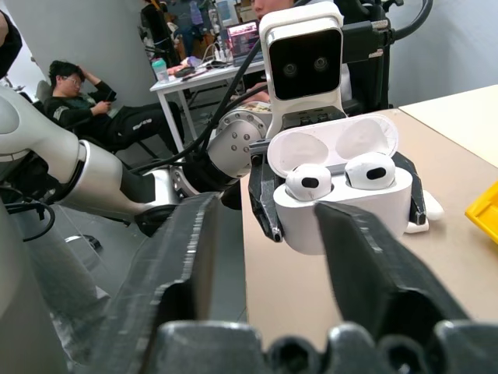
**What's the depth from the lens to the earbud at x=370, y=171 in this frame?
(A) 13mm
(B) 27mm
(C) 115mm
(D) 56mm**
C

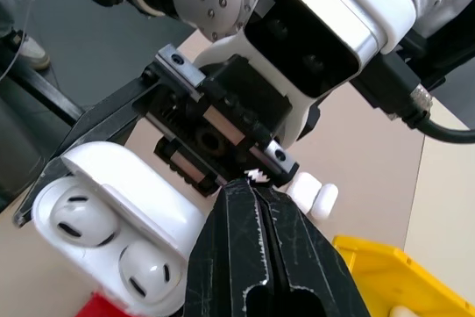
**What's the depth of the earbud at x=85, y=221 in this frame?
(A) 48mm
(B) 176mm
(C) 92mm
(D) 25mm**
C

